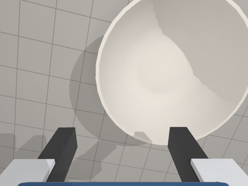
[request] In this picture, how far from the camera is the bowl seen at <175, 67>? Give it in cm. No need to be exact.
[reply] 19 cm
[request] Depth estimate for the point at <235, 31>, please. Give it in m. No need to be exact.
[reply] 0.15 m
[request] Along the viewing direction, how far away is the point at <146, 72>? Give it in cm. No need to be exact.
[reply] 19 cm
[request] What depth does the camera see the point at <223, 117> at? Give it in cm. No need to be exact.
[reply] 16 cm
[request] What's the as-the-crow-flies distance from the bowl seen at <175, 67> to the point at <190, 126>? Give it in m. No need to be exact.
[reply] 0.07 m
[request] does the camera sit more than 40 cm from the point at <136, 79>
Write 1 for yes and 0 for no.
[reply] 0
